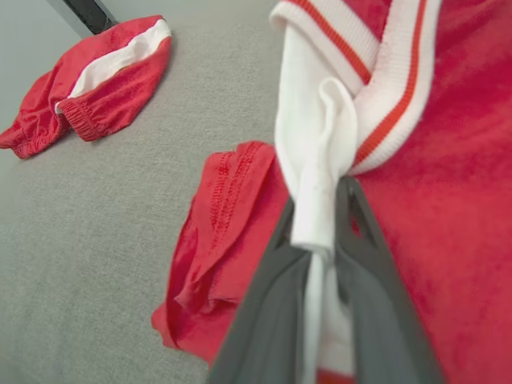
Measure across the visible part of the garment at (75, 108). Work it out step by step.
Real size ≈ 23.2 cm
Endpoints: (24, 158), (165, 22)
Apparent size = √((165 - 24)² + (158 - 22)²) = 196 px
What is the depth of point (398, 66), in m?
0.11
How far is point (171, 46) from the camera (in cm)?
49.4
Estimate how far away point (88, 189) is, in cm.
36.1
